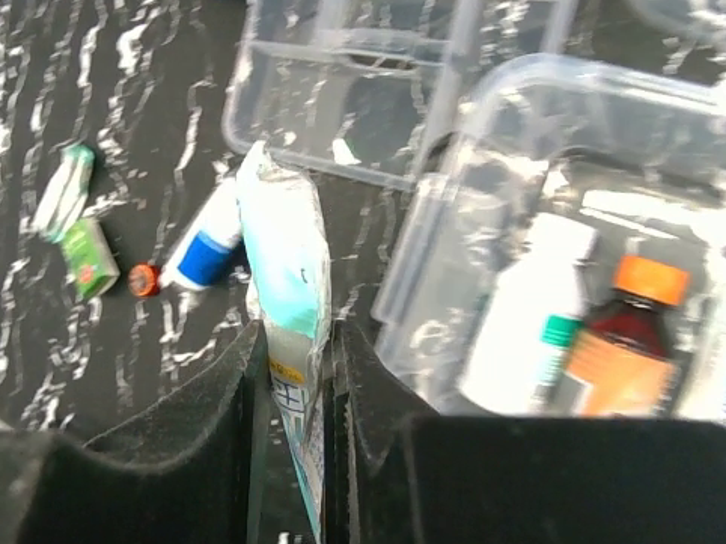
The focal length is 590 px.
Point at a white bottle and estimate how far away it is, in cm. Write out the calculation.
Pixel: (536, 305)
Edges: (489, 299), (576, 333)
Apparent size = √((576 − 489)² + (333 − 299)²) = 93 px
Physical size ≈ 4.3 cm
Distance = focal length × physical size / apparent size = 590 × 4.3 / 93 = 27.3 cm
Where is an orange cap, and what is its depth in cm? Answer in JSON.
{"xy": [643, 278], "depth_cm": 26.5}
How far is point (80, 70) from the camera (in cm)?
52.0
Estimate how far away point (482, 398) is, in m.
0.289
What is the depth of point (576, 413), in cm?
26.9
